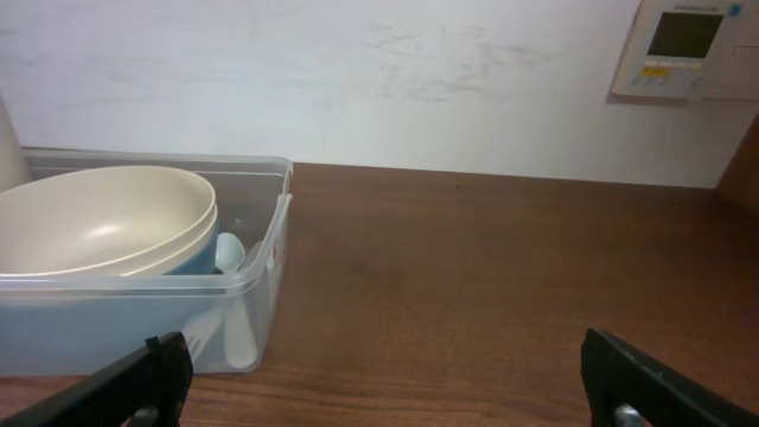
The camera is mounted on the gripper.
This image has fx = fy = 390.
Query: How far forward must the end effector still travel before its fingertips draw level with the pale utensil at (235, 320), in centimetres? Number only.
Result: 12.3
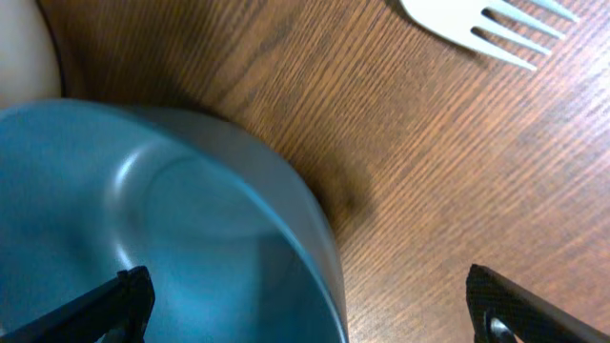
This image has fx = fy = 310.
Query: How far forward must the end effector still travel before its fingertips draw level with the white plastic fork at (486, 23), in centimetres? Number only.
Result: 4.7
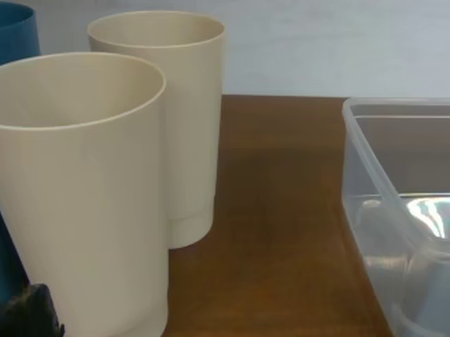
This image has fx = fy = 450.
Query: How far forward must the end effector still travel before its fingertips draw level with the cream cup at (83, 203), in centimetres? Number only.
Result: 9.1
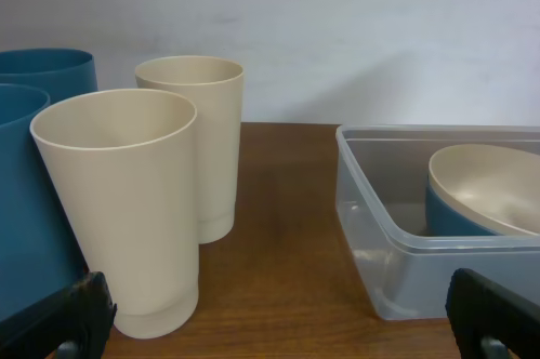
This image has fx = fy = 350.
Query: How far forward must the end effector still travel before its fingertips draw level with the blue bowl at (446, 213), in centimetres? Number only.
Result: 19.2
